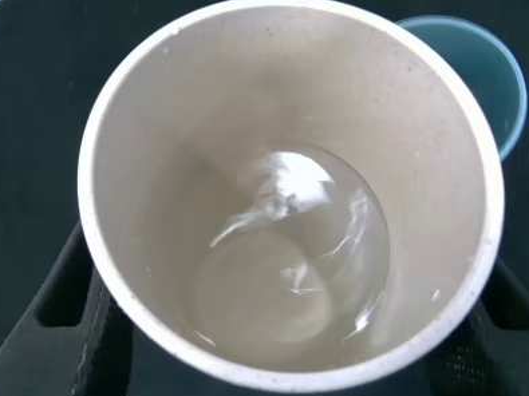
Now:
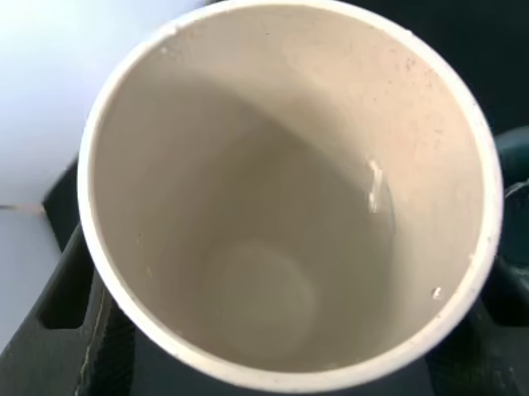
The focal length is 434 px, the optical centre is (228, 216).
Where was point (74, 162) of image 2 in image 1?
out of view
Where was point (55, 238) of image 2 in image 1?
out of view
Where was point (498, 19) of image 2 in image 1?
out of view
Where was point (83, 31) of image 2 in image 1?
out of view
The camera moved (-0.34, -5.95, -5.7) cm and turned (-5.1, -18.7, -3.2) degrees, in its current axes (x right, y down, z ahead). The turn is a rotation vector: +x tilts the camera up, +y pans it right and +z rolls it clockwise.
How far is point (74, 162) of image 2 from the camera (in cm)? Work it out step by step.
Same point in image 1: out of view, so can't triangulate
Depth ≈ 53.1 cm
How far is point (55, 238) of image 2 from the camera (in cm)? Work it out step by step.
Same point in image 1: out of view, so can't triangulate
Depth ≈ 56.0 cm
